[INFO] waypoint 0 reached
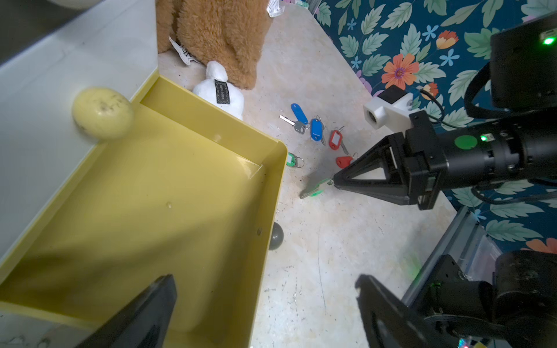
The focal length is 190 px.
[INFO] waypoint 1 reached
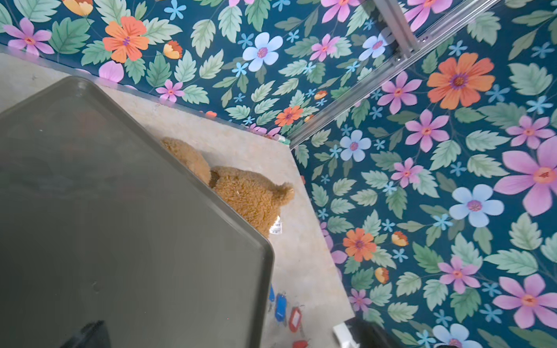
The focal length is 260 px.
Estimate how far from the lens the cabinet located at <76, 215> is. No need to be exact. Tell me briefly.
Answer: About 123 mm.
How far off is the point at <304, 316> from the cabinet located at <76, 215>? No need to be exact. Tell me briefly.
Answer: About 542 mm.
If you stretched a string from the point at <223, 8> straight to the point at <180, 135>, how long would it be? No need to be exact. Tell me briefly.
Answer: roughly 234 mm
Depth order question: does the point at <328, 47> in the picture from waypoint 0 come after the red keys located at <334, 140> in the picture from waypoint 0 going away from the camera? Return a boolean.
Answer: true
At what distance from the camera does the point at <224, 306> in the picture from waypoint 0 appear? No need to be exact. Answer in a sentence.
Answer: The camera is 188 mm from the point at <224, 306> in the picture from waypoint 0.
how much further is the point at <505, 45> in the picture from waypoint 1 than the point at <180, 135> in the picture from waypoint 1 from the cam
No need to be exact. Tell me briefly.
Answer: Around 133 mm, I think.
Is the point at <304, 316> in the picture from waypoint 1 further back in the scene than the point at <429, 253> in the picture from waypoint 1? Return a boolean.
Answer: false
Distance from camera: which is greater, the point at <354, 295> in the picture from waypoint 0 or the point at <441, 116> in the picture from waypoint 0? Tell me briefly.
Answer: The point at <441, 116> in the picture from waypoint 0.
